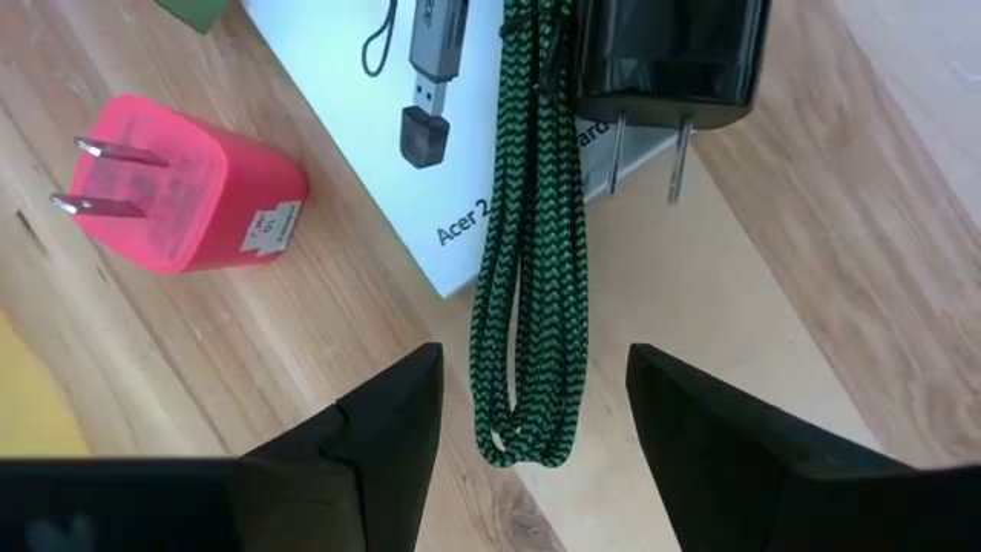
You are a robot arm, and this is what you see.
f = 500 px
Is the horizontal gap from the pink-red plug cube at column 183, row 183 to the right edge bigger than half the image width? yes
If the pink-red plug cube at column 183, row 183 slid straight toward the gripper, which way would it move across this image, left or right? right
If a printer prints this photo starting from its bottom edge, which of the pink-red plug cube at column 183, row 183 or the black charger plug at column 673, row 55 gets printed first? the pink-red plug cube
Which of the white card at column 383, row 169 or the black charger plug at column 673, row 55 would a wiper moving upward from the image's bottom border reach sooner? the white card
Switching sharp focus from the white card at column 383, row 169 to the black charger plug at column 673, row 55, should the focus distance move nearer or farther? nearer
If the white card at column 383, row 169 and the black charger plug at column 673, row 55 were towed in a line straight toward the camera, would the white card at column 383, row 169 be in front? no
